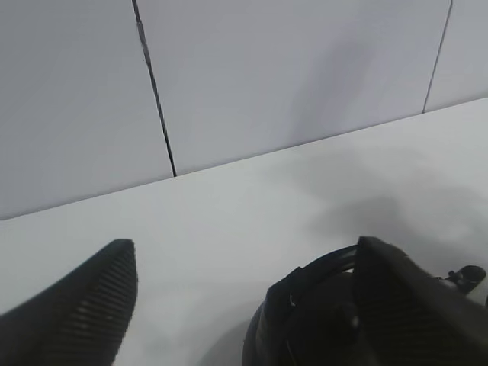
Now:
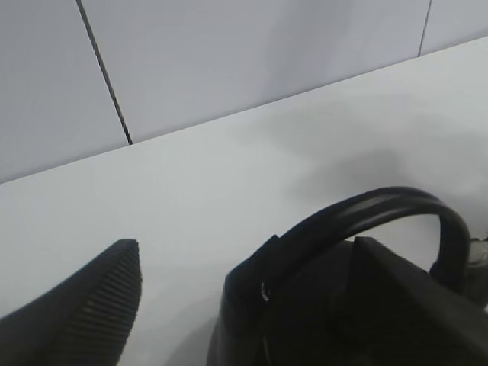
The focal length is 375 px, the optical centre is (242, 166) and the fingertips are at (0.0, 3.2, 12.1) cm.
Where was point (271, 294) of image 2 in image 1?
[296, 302]
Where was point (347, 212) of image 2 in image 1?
[346, 255]
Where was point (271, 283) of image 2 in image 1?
[296, 295]
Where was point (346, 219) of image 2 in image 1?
[346, 259]
